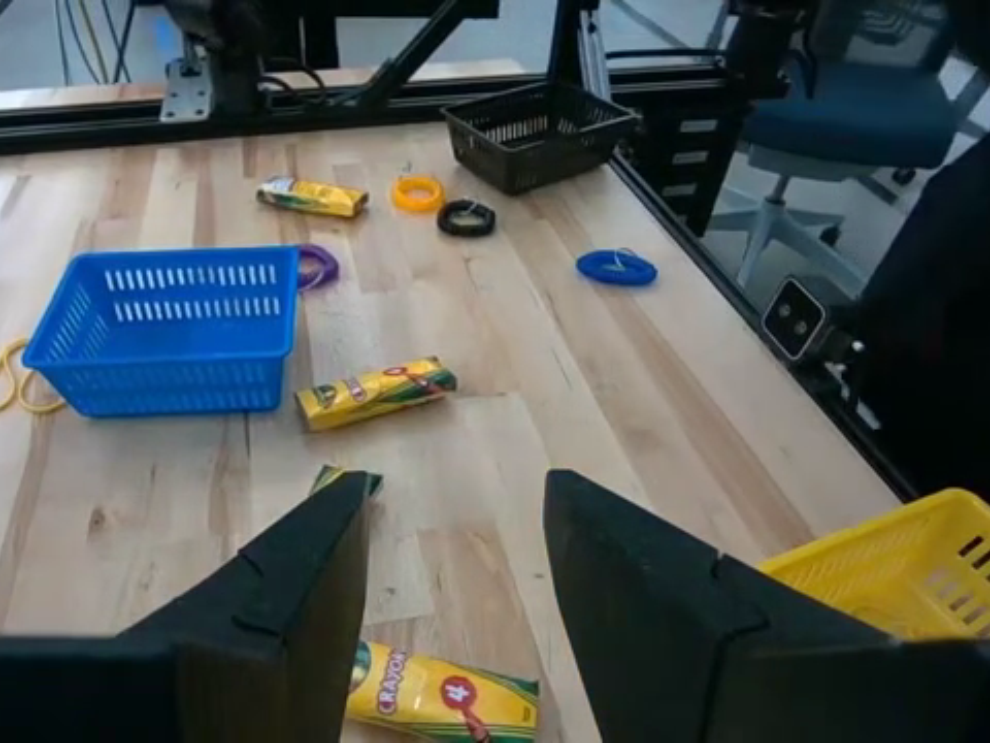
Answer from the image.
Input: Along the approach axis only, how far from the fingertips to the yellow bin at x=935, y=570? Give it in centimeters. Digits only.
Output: 17.4
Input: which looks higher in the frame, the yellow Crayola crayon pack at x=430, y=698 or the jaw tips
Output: the jaw tips
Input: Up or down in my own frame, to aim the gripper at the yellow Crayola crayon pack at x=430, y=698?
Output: down
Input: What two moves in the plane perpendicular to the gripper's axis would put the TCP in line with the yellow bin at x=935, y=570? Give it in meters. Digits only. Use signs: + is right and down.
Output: (0.248, 0.142)
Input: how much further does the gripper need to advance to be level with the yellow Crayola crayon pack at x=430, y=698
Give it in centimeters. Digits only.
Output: 12.0
